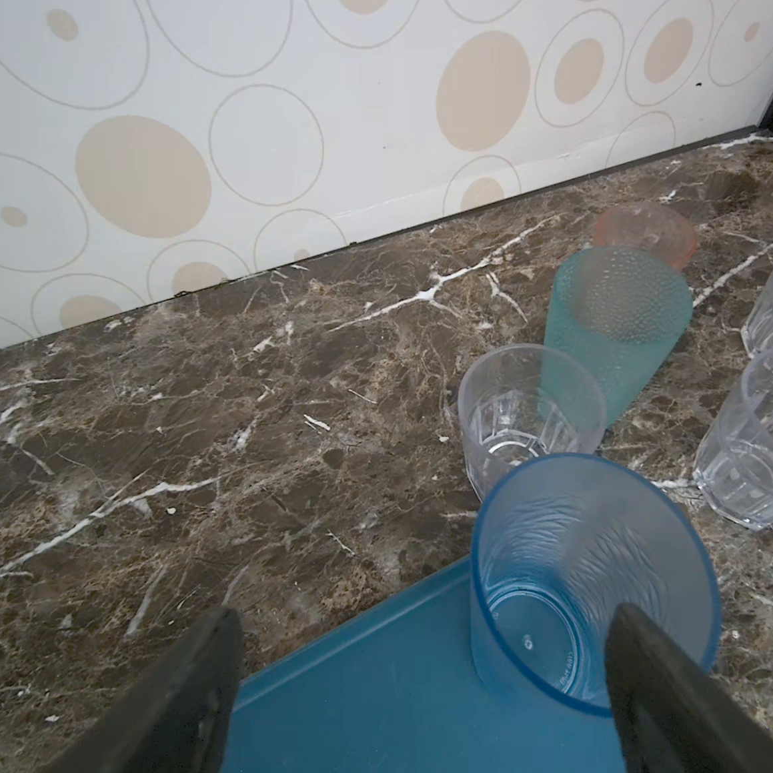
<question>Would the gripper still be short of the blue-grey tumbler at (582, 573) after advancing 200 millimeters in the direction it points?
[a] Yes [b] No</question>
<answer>[b] No</answer>
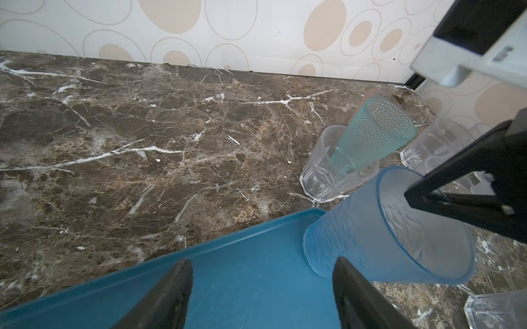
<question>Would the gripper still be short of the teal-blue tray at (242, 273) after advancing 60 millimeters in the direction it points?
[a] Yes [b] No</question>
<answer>[a] Yes</answer>
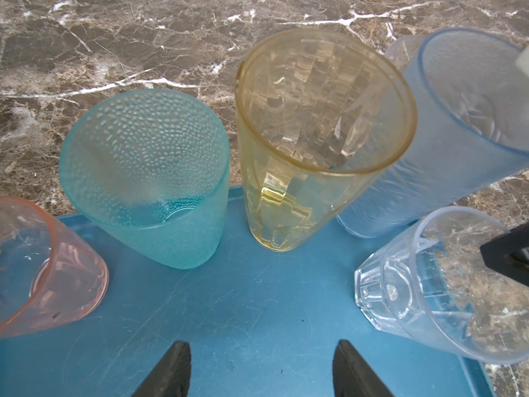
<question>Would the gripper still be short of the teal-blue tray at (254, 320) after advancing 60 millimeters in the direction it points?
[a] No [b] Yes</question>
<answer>[b] Yes</answer>
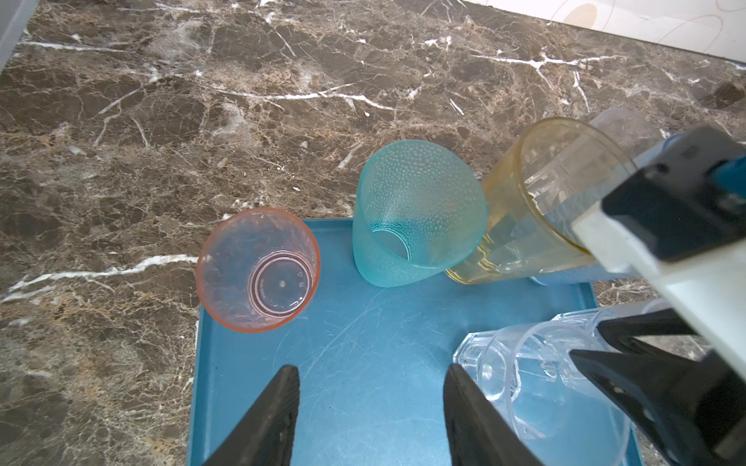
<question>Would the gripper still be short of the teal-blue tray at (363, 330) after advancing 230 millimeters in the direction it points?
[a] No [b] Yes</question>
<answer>[a] No</answer>
